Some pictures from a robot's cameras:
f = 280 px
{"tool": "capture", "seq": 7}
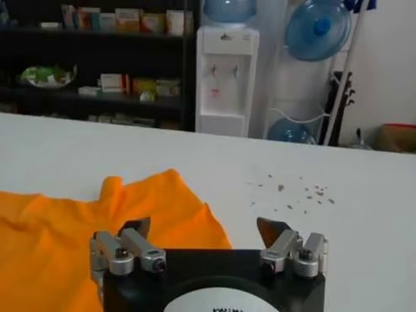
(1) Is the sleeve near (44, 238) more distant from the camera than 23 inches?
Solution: no
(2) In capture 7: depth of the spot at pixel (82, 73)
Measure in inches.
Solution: 72.9 inches
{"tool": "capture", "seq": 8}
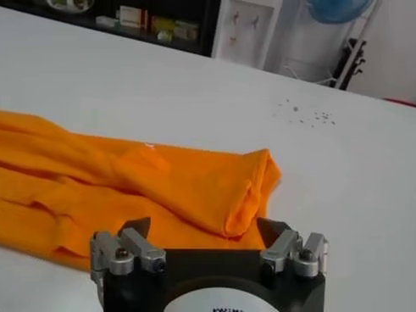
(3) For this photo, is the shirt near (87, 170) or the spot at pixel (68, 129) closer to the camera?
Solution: the shirt near (87, 170)
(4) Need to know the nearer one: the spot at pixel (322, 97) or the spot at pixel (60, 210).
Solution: the spot at pixel (60, 210)
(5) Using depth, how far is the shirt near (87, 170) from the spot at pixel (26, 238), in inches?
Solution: 3.6 inches
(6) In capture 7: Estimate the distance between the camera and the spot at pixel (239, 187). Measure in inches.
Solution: 16.4 inches
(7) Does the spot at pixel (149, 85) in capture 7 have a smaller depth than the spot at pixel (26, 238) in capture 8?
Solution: no
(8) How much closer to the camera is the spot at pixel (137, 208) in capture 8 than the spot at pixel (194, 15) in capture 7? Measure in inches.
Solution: 49.0 inches
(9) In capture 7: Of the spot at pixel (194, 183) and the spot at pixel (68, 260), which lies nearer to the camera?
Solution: the spot at pixel (68, 260)
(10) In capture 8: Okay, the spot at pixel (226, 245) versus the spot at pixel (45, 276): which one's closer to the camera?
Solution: the spot at pixel (45, 276)
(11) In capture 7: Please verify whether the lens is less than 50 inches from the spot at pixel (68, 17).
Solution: no
